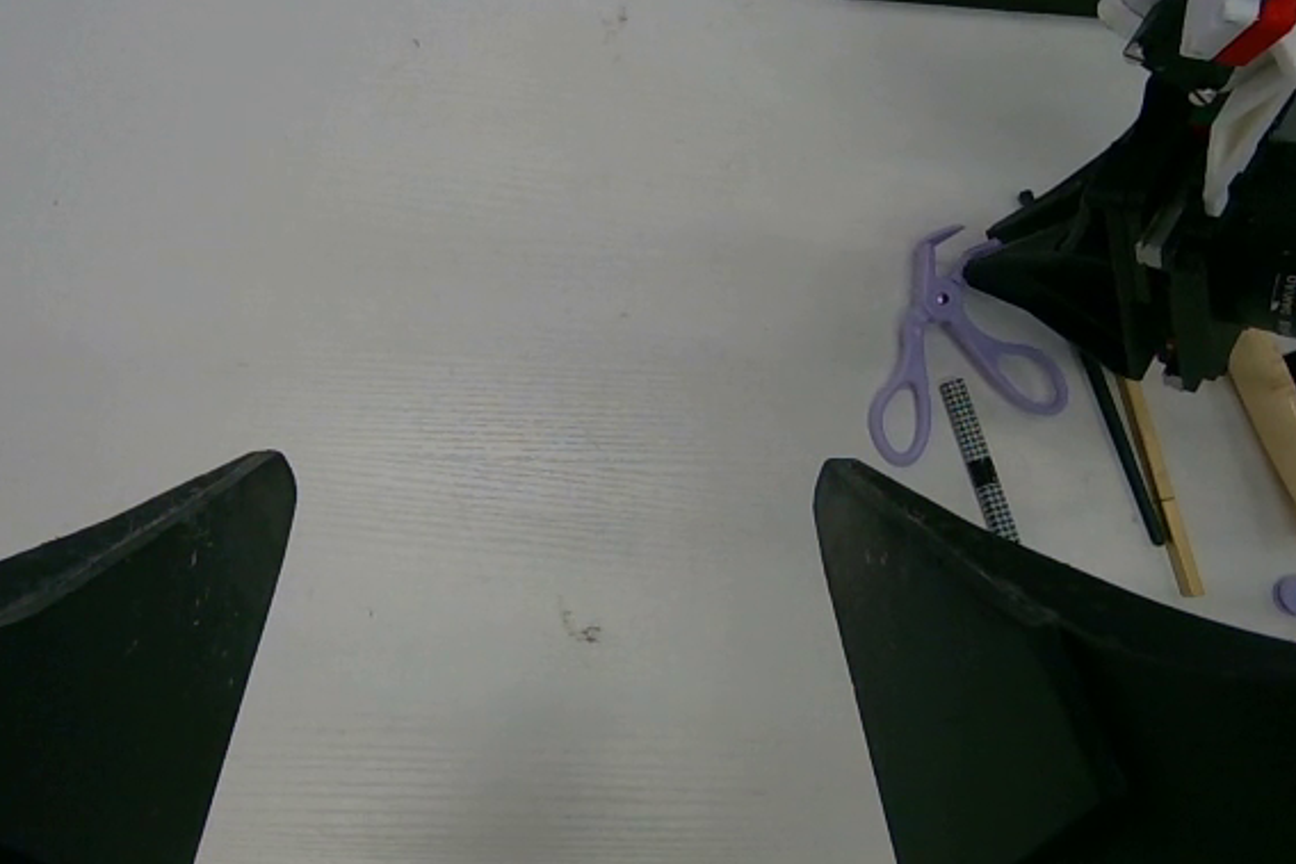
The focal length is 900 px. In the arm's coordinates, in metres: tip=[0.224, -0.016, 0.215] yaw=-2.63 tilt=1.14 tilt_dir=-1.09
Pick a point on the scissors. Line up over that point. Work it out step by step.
Scissors: pixel (938, 295)
Spot straight below the gripper: (535, 549)
Offset right in the picture ≈ 0.173 m
Offset up in the picture ≈ 0.109 m
Picture right, in the arm's axes = (cos(yaw), sin(yaw)) = (cos(-2.63), sin(-2.63)) = (-0.872, -0.490)
Picture up, in the arm's axes = (-sin(yaw), cos(yaw)) = (0.490, -0.872)
Move = offset right × picture right + offset up × picture up = 0.173 × (-0.872, -0.490) + 0.109 × (0.490, -0.872) = (-0.097, -0.180) m
Goal = tip + move = (0.224, -0.016) + (-0.097, -0.180) = (0.127, -0.196) m
Distance to move = √((-0.097)² + (-0.180)²) = 0.204 m
Already lined up (within 0.02 m)? 0.204 ≥ 0.02, so no
